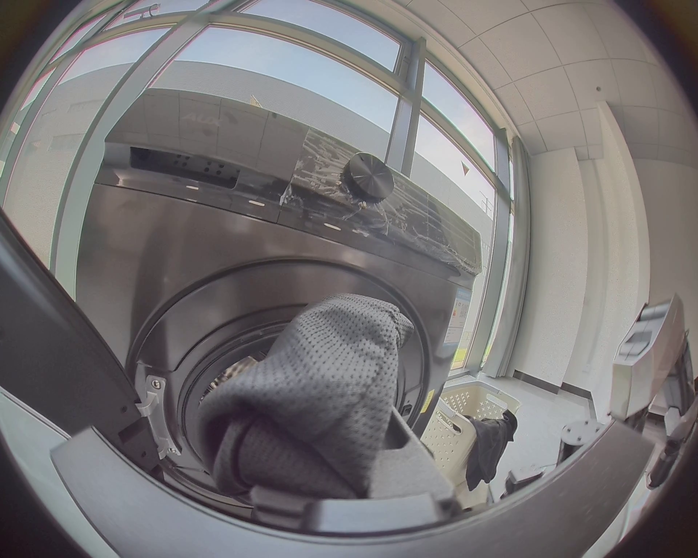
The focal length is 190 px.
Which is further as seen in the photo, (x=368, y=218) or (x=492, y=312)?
(x=492, y=312)

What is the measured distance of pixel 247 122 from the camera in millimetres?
143

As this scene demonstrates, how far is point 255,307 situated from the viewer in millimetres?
181

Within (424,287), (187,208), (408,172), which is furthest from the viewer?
(408,172)

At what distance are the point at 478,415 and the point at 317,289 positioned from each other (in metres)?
1.024

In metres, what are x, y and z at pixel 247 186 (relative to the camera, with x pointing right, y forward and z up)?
(-0.096, 0.153, 0.087)

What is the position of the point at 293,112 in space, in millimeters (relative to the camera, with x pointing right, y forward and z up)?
(-275, 721, 830)

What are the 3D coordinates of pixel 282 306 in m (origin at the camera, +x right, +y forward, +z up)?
(-0.071, 0.193, -0.029)

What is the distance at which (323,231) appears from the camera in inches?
7.63

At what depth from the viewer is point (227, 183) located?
145 mm

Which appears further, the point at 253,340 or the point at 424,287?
the point at 424,287

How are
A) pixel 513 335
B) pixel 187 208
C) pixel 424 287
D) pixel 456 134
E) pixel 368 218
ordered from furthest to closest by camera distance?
pixel 513 335
pixel 456 134
pixel 424 287
pixel 368 218
pixel 187 208

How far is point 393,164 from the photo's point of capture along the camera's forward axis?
0.946 metres

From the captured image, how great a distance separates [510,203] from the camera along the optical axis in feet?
5.614

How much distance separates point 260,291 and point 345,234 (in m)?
0.109

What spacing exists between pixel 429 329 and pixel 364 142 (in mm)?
1080

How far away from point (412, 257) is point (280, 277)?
6.88 inches

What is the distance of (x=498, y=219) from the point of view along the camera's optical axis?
1.654 metres

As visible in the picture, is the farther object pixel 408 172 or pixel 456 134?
pixel 456 134

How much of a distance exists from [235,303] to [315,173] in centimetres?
15.5

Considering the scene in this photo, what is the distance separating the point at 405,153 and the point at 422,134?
461 millimetres

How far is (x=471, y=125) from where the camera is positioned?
1.375 meters

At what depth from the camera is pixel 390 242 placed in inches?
9.16
